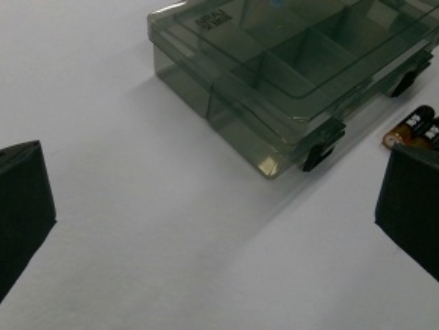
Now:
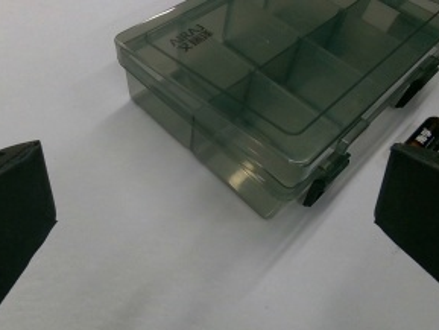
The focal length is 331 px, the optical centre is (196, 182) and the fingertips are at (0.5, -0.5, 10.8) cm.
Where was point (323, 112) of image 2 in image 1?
[322, 84]
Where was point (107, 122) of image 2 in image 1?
[131, 93]
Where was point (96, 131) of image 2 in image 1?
[121, 101]
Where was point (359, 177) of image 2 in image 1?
[354, 152]
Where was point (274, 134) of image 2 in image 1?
[280, 97]
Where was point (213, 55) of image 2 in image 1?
[231, 36]
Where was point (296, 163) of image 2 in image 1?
[298, 119]
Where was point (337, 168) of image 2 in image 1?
[334, 135]
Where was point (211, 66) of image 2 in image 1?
[230, 44]
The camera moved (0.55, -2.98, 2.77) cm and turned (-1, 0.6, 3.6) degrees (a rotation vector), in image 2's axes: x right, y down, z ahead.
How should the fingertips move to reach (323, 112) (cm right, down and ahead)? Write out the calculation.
Same point in image 1: (322, 84)
Lens distortion: small
Corrected for the turn = (322, 84) rotated by (1, -0.6, -3.6) degrees = (312, 70)
Shift in y = 70 - 112 = -42 px
Pixels from centre = 70 - 182 = -112 px
Depth = (focal length * move down - pixels from centre * move ahead) / shift = (331 * (-2.98) - (-112) * 2.77) / (-42) = (-986.38 - (-310.24)) / (-42) = -676.14 / (-42) = 16.1 cm
Right of the camera = (x - centre x) * depth / focal length = (323 - 196) * 16.1 / 331 = 6.2 cm
Down from the camera = (y - centre y) * depth / focal length = (112 - 182) * 16.1 / 331 = -3.4 cm
From the fingertips = (right, down, depth) - fingertips = (6.2, -3.4, 16.1) - (0.5, -0.5, 10.8) = (5.7, -2.9, 5.3) cm
Between the fingers? no
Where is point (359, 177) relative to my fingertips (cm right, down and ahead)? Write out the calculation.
Same point in image 1: (354, 152)
Lens distortion: small
Corrected for the turn = (354, 152) rotated by (1, -0.6, -3.6) degrees = (348, 137)
Shift in y = 137 - 177 = -40 px
Pixels from centre = 137 - 182 = -45 px
Depth = (focal length * move down - pixels from centre * move ahead) / shift = (331 * (-2.98) - (-45) * 2.77) / (-40) = (-986.38 - (-124.65)) / (-40) = -861.73 / (-40) = 21.5 cm
Right of the camera = (x - centre x) * depth / focal length = (359 - 196) * 21.5 / 331 = 10.6 cm
Down from the camera = (y - centre y) * depth / focal length = (177 - 182) * 21.5 / 331 = -0.3 cm
From the fingertips = (right, down, depth) - fingertips = (10.6, -0.3, 21.5) - (0.5, -0.5, 10.8) = (10.1, 0.2, 10.7) cm
Between the fingers? no
